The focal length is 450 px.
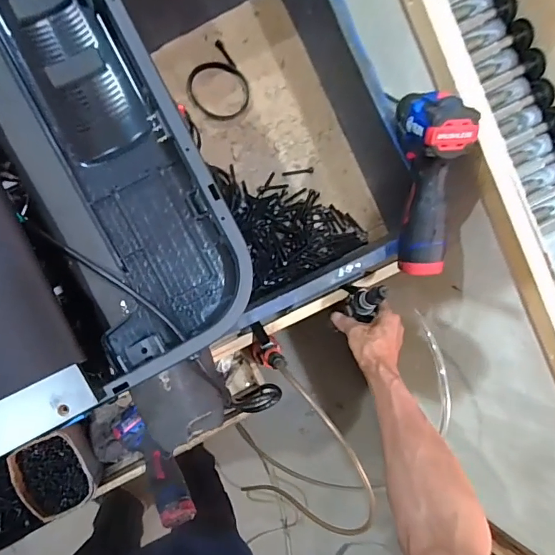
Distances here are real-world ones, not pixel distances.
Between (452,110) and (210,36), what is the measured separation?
444 millimetres

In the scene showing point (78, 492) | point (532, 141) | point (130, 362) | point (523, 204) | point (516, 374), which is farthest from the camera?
point (532, 141)

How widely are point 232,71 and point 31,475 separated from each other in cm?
72.0

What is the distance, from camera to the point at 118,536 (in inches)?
32.91

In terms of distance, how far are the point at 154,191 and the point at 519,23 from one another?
106.9 cm

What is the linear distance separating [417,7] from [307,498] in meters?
1.222

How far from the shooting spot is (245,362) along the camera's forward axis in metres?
0.780

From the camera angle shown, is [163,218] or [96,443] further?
[96,443]

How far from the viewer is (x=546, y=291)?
0.565 metres

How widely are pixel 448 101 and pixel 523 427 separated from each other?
533 millimetres

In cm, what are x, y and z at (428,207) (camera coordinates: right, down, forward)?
(17.5, -7.8, 57.0)

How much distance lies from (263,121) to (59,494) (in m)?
0.682

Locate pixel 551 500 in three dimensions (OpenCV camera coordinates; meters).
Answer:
(0.459, 0.385, 0.766)

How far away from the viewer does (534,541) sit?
87.0cm

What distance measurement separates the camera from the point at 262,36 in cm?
77.4

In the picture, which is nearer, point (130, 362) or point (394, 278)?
point (130, 362)

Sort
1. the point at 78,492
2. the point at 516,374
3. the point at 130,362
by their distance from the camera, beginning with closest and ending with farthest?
the point at 130,362, the point at 78,492, the point at 516,374

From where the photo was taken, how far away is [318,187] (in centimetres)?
78.9

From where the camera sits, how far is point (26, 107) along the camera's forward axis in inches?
17.34

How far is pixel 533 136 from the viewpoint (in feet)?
3.780

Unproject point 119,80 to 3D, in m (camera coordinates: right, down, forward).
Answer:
(-0.162, -0.192, 0.459)

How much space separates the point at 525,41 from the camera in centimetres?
114.0

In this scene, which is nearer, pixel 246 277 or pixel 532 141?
pixel 246 277
